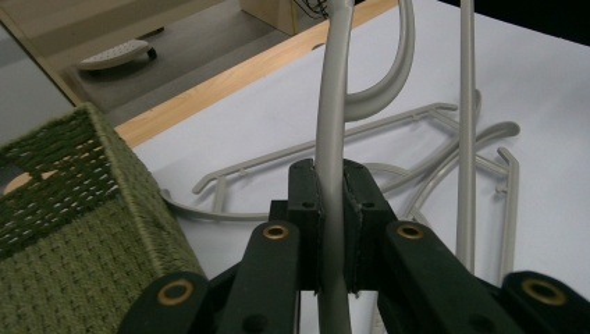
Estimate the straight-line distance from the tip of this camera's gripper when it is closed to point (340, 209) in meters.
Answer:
0.022

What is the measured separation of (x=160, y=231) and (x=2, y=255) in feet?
0.735

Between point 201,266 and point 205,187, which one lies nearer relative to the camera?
point 201,266

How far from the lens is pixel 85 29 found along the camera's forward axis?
115.5 cm

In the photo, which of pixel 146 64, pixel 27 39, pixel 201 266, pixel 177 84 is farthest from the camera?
pixel 146 64

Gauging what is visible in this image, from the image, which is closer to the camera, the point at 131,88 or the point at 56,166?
the point at 56,166

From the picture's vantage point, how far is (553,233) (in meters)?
0.284

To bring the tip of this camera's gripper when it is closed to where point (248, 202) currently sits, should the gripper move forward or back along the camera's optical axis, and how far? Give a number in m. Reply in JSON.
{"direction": "forward", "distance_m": 0.230}

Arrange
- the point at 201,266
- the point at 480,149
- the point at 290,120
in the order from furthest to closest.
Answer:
the point at 290,120
the point at 480,149
the point at 201,266

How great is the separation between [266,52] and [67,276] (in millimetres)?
458

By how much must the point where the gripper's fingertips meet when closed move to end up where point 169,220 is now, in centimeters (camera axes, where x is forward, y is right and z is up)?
(17.9, -13.2, -4.5)

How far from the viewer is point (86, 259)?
31.2 centimetres

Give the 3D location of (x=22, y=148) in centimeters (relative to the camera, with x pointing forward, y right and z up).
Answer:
(28.2, -25.7, 1.8)

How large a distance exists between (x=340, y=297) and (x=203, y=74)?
5.378 ft

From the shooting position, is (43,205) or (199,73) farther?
(199,73)

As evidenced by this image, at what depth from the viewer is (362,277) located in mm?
83

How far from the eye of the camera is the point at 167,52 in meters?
1.756

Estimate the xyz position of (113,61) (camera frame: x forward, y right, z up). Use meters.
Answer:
(1.588, -0.966, 0.557)

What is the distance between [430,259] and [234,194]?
12.06 inches

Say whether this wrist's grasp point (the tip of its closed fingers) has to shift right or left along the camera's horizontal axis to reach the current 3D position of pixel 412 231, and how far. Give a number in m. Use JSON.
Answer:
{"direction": "right", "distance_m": 0.020}

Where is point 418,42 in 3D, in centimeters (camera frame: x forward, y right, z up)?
(51.1, 20.8, 21.2)

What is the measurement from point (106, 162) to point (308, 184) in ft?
1.091

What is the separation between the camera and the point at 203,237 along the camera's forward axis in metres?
0.321

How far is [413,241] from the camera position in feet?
0.230

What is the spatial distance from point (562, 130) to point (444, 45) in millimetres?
222

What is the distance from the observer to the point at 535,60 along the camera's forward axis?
445 mm

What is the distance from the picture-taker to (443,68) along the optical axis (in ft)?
1.508
